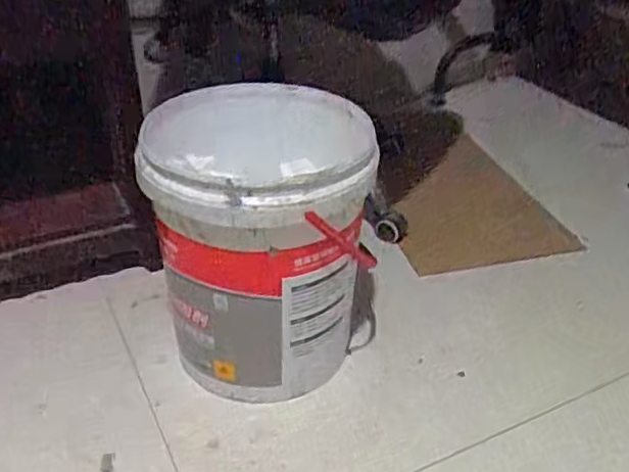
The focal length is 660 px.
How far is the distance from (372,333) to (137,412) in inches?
14.97

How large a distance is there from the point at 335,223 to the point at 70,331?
0.580m

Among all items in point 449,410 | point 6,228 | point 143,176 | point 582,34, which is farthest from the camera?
point 582,34

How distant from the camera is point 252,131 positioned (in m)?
0.984

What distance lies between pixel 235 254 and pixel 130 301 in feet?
1.370

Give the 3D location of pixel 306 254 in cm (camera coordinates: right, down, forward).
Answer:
(-0.9, 2.3, 81.6)

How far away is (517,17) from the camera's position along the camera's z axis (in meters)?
1.715

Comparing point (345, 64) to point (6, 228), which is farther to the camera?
point (345, 64)

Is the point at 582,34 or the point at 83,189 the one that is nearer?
the point at 83,189

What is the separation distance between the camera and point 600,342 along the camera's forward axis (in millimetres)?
1077

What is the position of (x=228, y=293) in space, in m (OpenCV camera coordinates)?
(-0.111, 0.075, 0.852)

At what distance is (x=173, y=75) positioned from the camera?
1356 millimetres

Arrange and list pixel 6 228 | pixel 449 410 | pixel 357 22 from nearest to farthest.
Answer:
pixel 449 410 < pixel 6 228 < pixel 357 22

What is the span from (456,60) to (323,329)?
3.534 feet

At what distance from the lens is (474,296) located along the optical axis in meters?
1.155

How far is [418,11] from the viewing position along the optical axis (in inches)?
48.20

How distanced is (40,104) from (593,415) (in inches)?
34.43

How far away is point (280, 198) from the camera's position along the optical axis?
74.8cm

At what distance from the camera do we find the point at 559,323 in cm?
111.8

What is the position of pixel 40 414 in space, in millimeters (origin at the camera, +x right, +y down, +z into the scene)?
(-423, 275, 1018)

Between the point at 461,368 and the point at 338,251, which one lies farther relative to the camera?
the point at 461,368

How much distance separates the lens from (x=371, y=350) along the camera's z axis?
3.423ft

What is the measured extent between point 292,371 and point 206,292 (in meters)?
0.179
